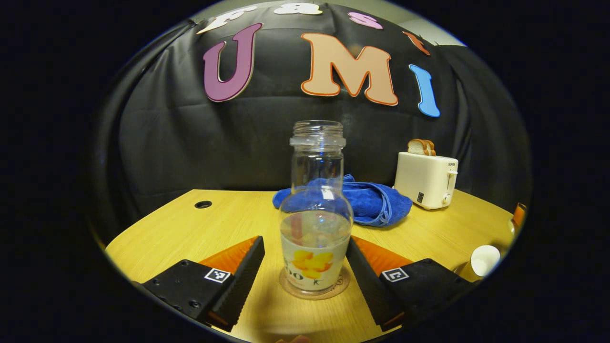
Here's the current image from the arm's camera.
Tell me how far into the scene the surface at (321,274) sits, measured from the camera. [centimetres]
10.2 cm
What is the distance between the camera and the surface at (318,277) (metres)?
0.103 m
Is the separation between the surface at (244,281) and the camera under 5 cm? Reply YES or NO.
NO
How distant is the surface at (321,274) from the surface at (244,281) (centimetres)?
6.3 cm
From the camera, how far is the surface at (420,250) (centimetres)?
16.3 cm
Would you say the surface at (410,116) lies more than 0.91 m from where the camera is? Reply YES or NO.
NO
